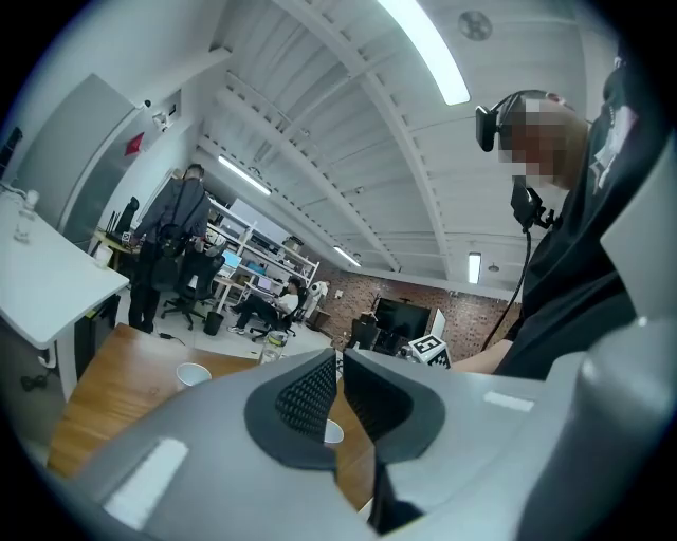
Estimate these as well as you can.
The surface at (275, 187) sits 10.7 feet from the camera.
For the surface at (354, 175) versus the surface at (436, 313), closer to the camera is the surface at (354, 175).
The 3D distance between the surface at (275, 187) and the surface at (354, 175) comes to 6.7 feet.
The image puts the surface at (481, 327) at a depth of 8.9 feet.
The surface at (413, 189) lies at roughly 6.4 feet from the camera.
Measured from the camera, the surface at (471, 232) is 6.8 feet away.
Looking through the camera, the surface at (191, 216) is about 3.3 feet away.
